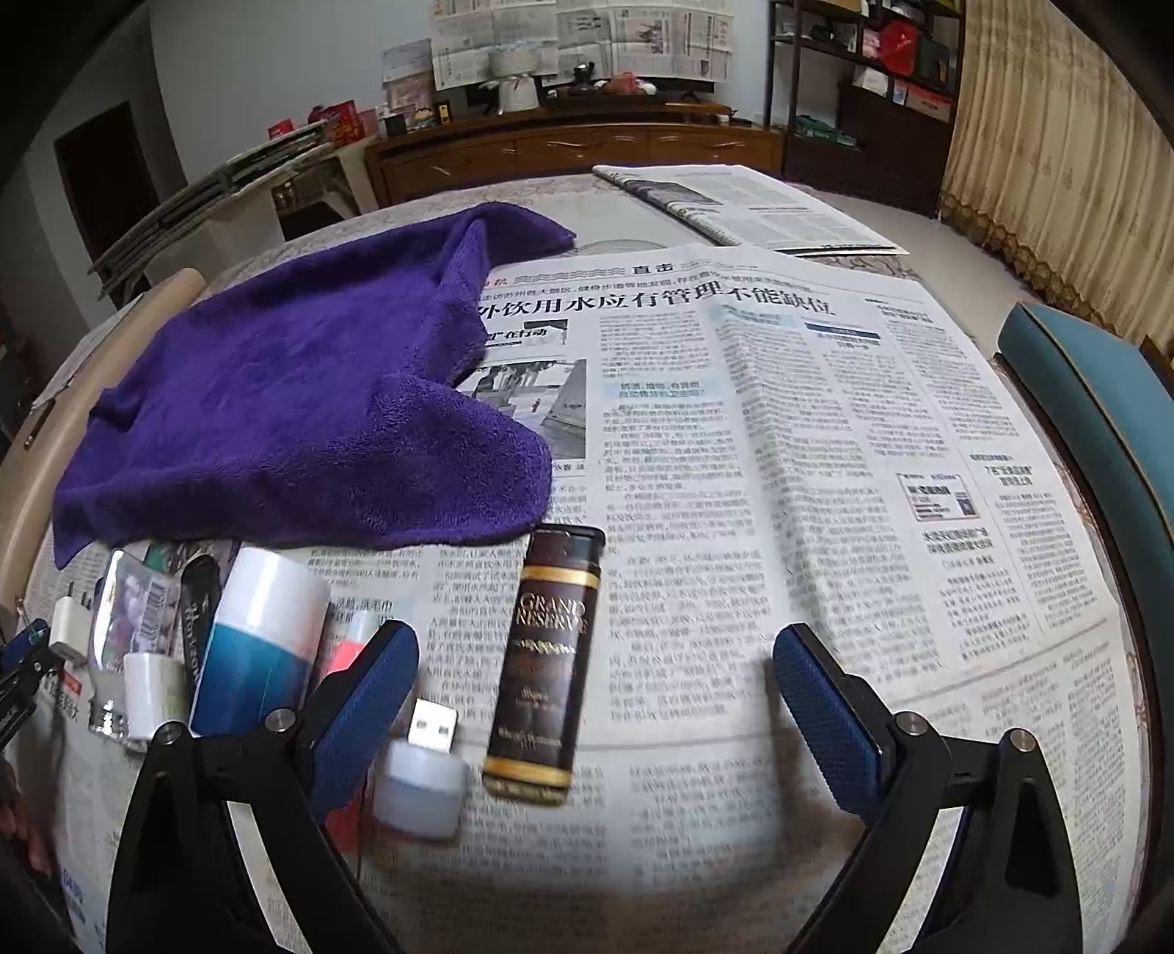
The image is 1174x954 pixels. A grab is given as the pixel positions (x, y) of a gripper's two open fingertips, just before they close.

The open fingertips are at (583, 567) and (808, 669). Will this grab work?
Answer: No

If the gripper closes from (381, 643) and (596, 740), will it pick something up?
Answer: No

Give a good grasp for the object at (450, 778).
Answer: [[432, 659], [667, 731]]

